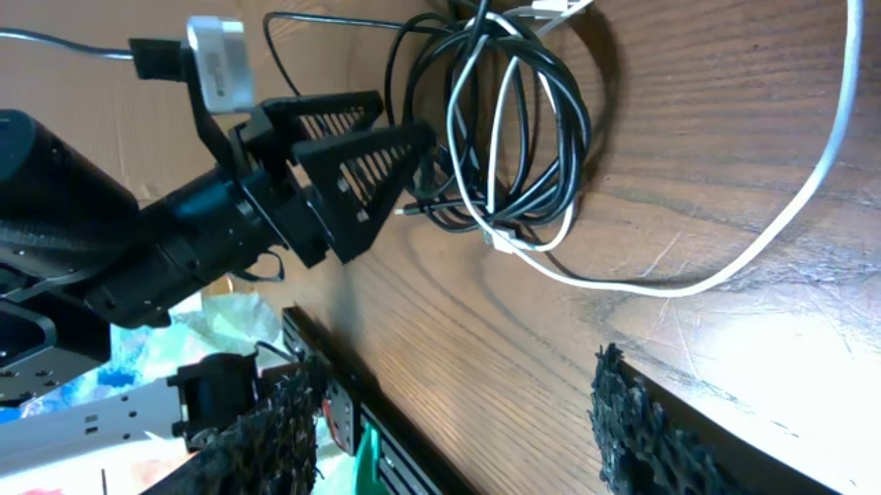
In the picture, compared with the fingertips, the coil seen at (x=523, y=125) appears higher.
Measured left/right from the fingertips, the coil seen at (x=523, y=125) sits 0.045 m to the right.
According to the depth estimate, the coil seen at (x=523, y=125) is 0.237 m from the camera.
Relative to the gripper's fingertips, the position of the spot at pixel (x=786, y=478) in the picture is lower.
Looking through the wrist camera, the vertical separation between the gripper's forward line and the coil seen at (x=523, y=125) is 0.031 m up.
